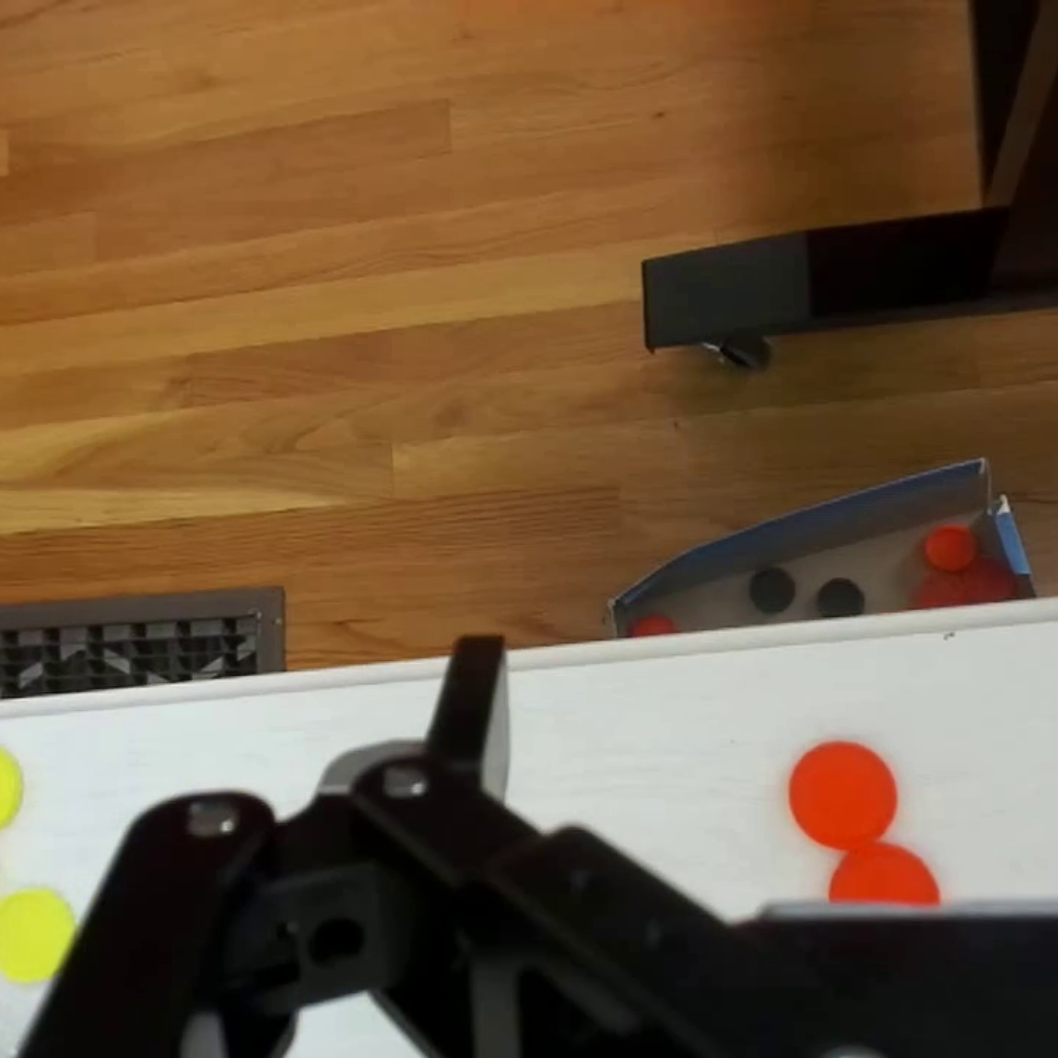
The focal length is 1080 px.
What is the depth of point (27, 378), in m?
1.179
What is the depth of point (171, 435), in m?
1.130
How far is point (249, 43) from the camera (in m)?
1.149
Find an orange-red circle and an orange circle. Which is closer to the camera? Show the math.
Orange-red circle: pixel (949, 545), depth ≈ 69.2 cm
Orange circle: pixel (838, 776), depth ≈ 32.1 cm
Comparison: 32.1 < 69.2
Closer: orange circle
